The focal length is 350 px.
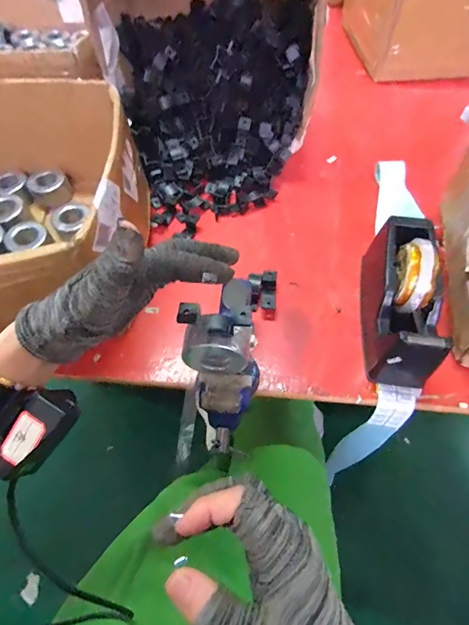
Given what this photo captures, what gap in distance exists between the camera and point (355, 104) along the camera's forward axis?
2.459 ft

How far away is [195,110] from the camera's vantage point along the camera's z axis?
1.994 feet

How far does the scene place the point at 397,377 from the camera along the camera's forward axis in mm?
434

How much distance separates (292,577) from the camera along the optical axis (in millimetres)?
189

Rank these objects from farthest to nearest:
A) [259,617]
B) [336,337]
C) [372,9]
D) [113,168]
[372,9]
[336,337]
[113,168]
[259,617]

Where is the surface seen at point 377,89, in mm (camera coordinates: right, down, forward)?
(313, -487, 776)

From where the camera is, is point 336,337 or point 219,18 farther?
point 219,18

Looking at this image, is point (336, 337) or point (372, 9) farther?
point (372, 9)

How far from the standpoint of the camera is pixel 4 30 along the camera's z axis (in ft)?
2.475

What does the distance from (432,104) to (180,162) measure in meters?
0.568

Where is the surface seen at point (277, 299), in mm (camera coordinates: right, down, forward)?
(62, -18, 515)

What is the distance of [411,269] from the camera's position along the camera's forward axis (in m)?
0.411

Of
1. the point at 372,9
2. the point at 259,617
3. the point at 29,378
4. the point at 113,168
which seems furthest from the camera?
the point at 372,9

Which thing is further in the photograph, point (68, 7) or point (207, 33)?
point (68, 7)

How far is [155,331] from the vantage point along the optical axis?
0.500 m

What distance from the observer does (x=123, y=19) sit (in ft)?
1.980

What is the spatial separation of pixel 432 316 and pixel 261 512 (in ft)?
1.075

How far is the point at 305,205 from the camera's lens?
2.001 feet

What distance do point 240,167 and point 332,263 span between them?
9.10 inches

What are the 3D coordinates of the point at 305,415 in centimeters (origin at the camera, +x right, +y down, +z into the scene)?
(11.2, 16.2, 55.8)

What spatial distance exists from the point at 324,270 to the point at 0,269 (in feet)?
1.363

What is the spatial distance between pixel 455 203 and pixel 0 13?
953 millimetres

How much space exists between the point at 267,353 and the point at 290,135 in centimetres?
38.8
